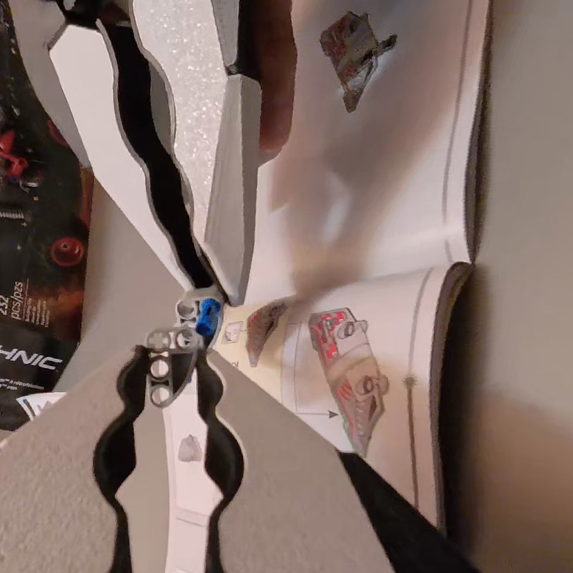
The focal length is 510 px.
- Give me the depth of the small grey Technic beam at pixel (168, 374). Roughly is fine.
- Its depth is about 6 in.
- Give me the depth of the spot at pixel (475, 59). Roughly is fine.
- Its depth is about 8 in.
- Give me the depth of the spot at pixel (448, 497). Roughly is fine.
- Its depth is about 6 in.
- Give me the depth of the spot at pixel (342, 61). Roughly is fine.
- Its depth is about 10 in.
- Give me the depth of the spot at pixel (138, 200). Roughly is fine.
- Its depth is about 7 in.
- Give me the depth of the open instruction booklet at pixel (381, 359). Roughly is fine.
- Its depth is about 6 in.
